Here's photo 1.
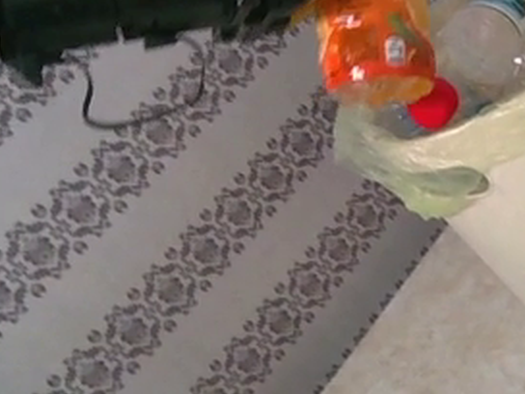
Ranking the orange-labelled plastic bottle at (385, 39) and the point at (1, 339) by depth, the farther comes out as the point at (1, 339).
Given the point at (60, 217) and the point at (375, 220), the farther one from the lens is the point at (375, 220).
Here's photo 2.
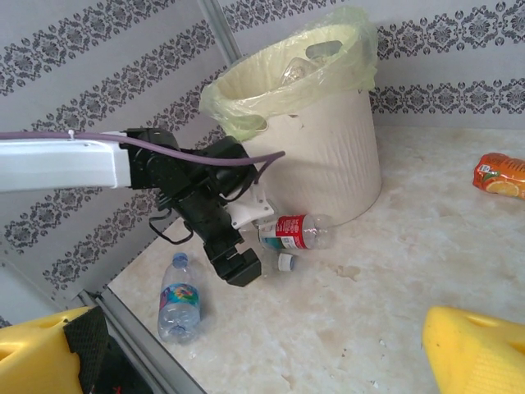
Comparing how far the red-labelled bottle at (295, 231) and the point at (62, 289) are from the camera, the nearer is the red-labelled bottle at (295, 231).
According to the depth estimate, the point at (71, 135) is 36.5 cm from the camera.
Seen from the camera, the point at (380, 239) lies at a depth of 55.9 cm.
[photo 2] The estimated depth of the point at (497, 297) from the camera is 41.6 cm.
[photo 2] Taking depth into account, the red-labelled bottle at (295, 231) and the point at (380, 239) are 14.8 cm apart.
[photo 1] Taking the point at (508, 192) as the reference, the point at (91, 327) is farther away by 38.5 cm.
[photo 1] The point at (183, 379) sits 90.1 cm from the camera.
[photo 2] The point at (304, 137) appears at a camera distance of 49.1 cm.
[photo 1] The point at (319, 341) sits 97.2 cm from the camera.
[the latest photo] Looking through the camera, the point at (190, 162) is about 39.3 cm away.
